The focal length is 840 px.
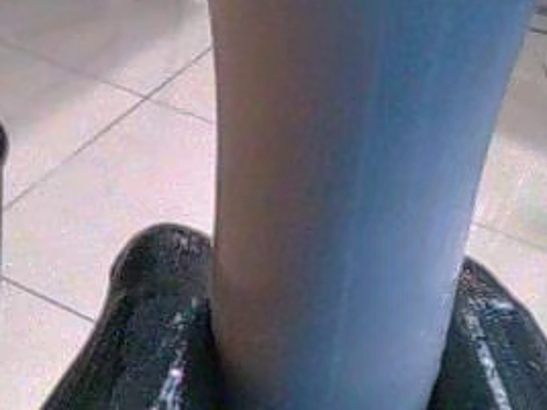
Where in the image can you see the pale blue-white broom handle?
[388,117]

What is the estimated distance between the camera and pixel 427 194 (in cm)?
5.7

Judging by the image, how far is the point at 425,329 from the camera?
0.206 feet

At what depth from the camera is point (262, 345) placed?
0.207 ft

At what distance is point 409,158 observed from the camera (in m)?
0.055

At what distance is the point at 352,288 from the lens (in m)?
0.058

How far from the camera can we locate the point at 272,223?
2.30 inches

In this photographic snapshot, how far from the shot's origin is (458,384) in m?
0.069

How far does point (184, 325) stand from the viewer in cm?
6.8
